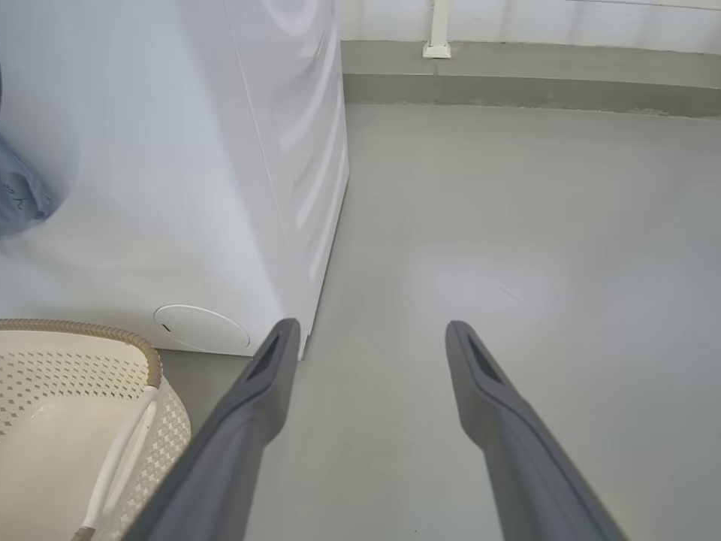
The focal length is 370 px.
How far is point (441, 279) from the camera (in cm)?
53.5
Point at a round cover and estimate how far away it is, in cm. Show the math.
Pixel: (199, 328)
Opposite edges: (155, 313), (247, 344)
Apparent span = sqrt((247 - 155)^2 + (344 - 313)^2) = 97 px
Actual span ≈ 10.3 cm
Distance from the camera = focal length * actual span / apparent span = 370 * 10.3 / 97 = 39.3 cm
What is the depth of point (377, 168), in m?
0.72
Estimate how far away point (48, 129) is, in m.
0.25
